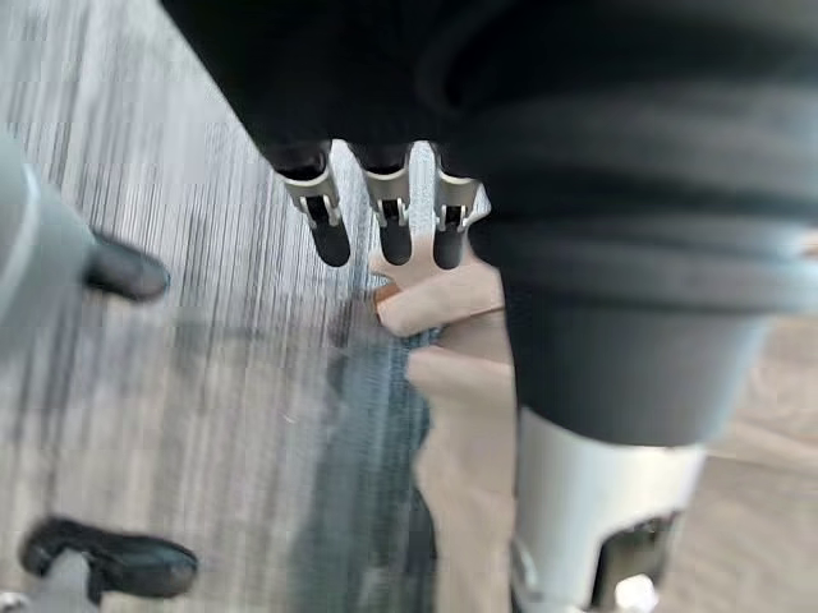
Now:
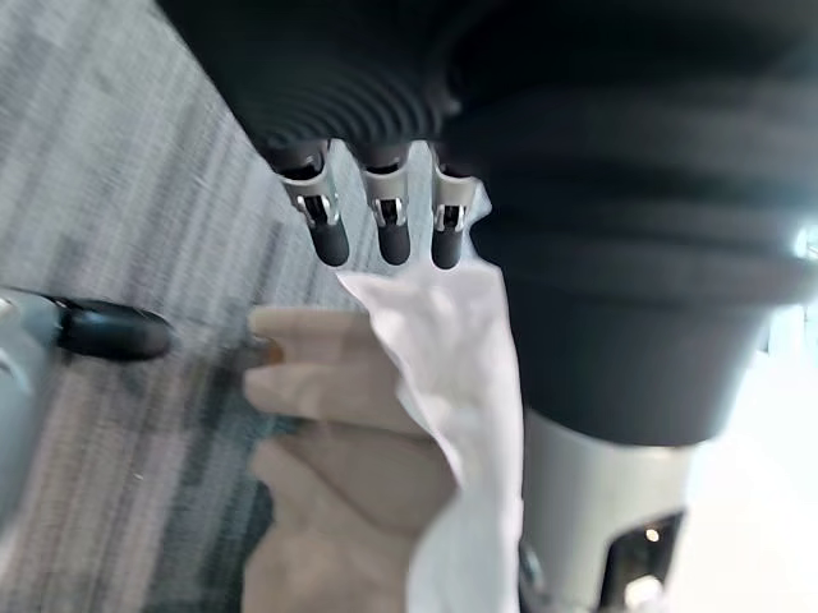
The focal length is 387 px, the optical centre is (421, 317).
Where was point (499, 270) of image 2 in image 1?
on the gripper
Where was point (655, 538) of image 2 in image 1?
on the gripper
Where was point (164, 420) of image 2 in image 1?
[300, 369]
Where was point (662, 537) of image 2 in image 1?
on the gripper
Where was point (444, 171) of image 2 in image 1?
on the gripper
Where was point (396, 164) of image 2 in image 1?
on the gripper
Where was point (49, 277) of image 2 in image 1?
[187, 248]
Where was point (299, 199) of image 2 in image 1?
on the gripper
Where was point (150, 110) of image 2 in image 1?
hidden
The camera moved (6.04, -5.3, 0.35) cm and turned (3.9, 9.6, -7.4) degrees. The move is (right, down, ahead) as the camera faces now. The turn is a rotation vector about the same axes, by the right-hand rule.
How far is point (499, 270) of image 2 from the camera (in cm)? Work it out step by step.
Same point in image 1: it moves with the camera, so can't triangulate
Depth ≈ 6.2 cm
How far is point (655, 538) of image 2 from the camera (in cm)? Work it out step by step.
Same point in image 1: it moves with the camera, so can't triangulate
Depth ≈ 6.3 cm
